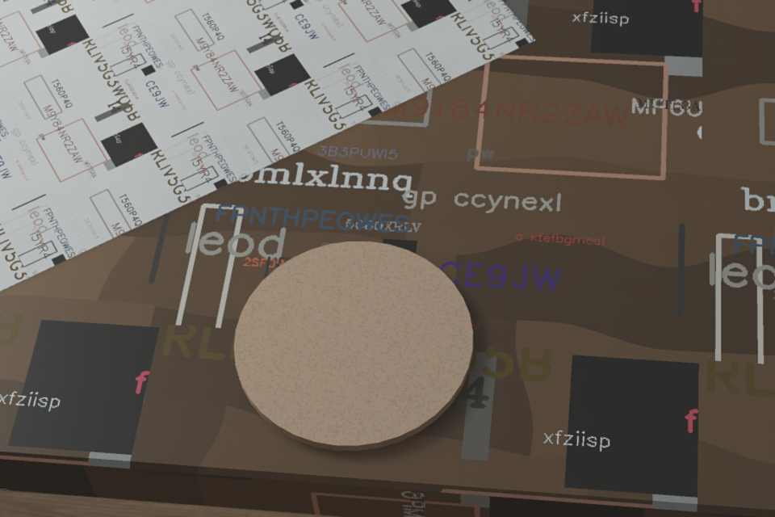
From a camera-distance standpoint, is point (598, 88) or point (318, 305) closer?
point (318, 305)

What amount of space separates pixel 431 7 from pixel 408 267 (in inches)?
5.36

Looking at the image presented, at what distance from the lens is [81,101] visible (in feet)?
2.30

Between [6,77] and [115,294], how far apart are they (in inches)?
4.89

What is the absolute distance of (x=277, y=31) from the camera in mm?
718

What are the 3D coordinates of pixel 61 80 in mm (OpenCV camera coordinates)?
(-136, -75, 709)

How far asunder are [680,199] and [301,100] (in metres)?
0.16

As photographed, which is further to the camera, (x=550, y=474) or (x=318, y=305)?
(x=318, y=305)

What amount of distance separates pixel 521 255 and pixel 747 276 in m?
0.09

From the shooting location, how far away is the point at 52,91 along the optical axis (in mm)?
706

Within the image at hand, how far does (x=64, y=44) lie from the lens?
0.72m

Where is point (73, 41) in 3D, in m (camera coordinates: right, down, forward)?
(-0.134, -0.092, 0.721)

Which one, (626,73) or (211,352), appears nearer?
(211,352)

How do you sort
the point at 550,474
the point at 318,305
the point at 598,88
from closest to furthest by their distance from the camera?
1. the point at 550,474
2. the point at 318,305
3. the point at 598,88

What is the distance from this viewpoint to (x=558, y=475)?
593 millimetres

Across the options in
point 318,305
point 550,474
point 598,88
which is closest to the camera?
point 550,474

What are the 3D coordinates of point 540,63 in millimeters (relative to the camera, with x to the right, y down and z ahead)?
(63, -81, 700)

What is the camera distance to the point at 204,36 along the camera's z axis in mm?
718

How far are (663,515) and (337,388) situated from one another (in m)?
0.12

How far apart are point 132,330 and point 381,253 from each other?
0.10m

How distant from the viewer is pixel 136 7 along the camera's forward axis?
0.73m

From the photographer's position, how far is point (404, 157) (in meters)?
0.68

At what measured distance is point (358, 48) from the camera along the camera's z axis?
2.328 ft
